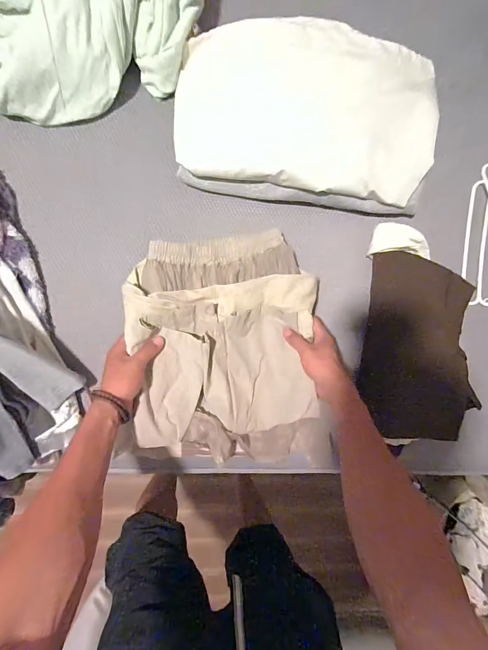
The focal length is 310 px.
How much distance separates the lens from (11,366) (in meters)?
0.470

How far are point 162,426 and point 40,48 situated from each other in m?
0.584

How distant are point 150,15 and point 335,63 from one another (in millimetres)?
296

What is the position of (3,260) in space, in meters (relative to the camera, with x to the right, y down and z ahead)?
(-0.380, -0.102, 0.490)

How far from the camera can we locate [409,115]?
1.625 ft

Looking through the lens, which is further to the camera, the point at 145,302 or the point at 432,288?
the point at 432,288

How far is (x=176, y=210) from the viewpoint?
2.098 ft

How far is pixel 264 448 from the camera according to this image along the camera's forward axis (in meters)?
0.585

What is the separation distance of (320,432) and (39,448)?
0.486 meters

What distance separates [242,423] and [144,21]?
0.660m

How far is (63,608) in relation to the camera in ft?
0.973

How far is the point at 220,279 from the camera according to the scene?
0.540 meters

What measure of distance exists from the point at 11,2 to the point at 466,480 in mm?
1295

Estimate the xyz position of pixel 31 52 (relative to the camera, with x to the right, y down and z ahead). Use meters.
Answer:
(-0.303, -0.388, 0.442)

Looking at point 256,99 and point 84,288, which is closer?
point 256,99

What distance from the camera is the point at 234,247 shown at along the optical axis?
0.551m

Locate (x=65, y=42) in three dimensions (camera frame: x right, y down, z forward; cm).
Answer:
(-25.6, -40.6, 44.5)

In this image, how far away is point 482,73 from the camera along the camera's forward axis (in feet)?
1.951

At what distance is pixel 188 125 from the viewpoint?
52.6cm

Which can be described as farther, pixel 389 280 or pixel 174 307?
pixel 389 280

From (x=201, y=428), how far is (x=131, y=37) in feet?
2.082
